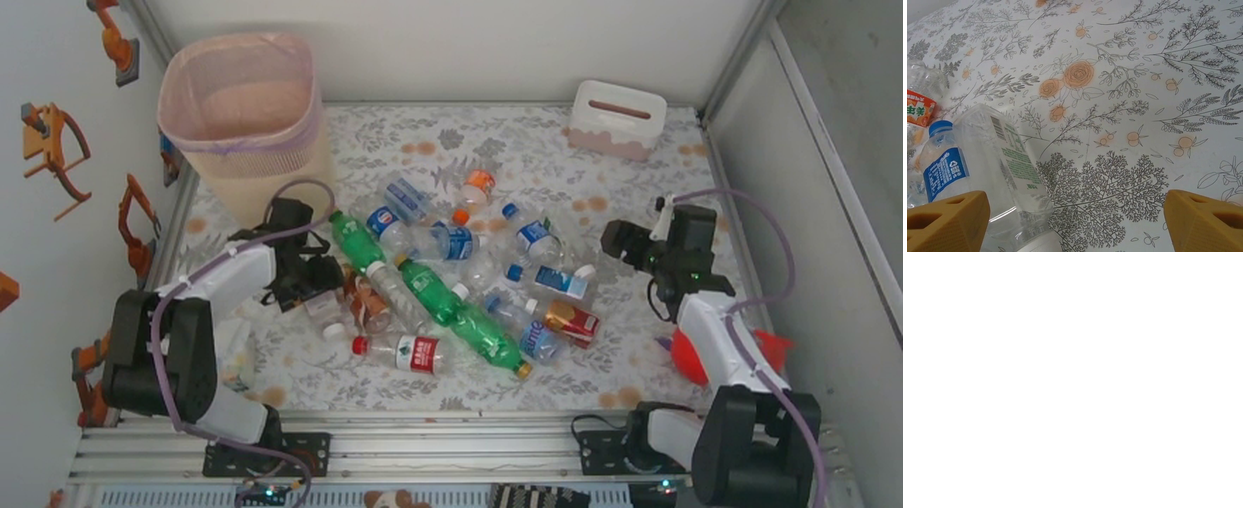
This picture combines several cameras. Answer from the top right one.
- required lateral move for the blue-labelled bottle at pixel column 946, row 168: Left
